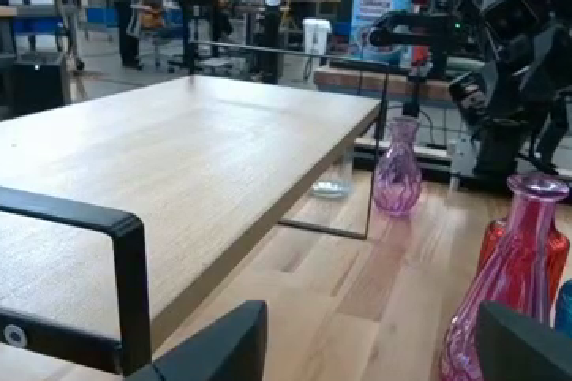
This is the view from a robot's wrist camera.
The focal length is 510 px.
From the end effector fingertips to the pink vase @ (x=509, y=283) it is 0.213 m.
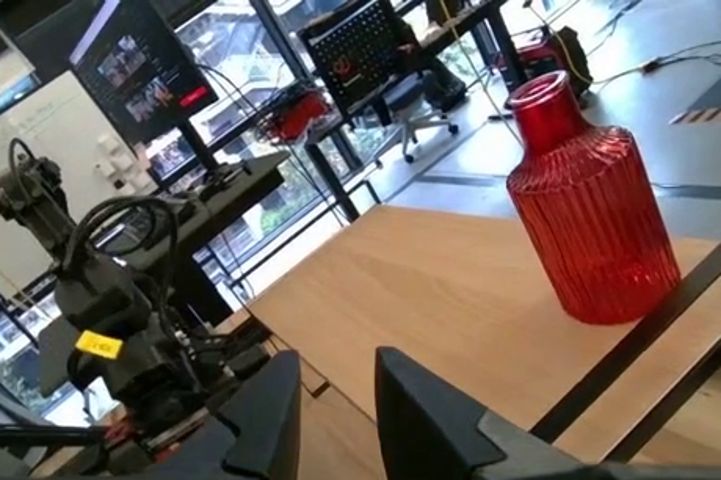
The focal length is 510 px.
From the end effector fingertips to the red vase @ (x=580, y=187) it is 0.184 m.
